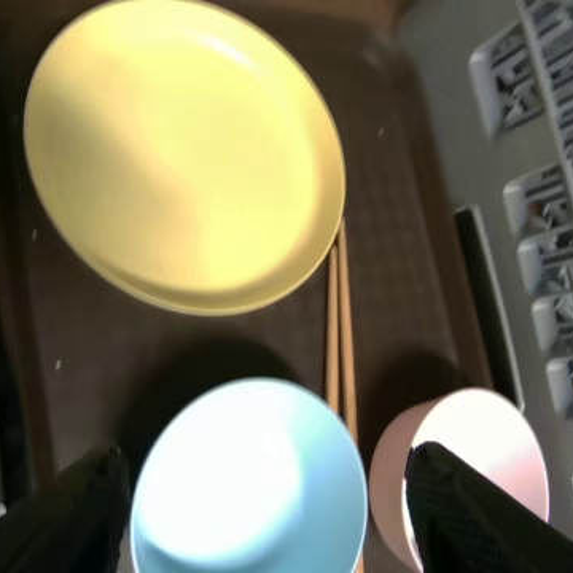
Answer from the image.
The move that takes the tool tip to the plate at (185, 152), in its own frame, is 4.6 cm to the left, 1.1 cm up and 23.5 cm forward.
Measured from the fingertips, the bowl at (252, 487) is 20.1 cm away.
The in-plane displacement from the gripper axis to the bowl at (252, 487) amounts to 0.6 cm to the left and 15.0 cm down.
